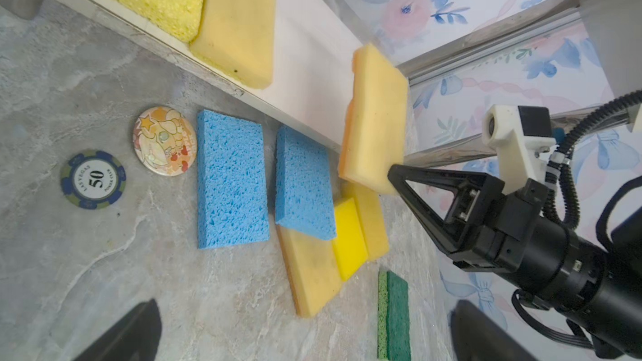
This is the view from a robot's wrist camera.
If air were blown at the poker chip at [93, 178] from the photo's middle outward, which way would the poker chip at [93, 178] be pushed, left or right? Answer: Left
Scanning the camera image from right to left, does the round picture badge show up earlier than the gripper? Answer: No
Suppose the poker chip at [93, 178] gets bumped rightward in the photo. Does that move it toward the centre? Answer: Yes
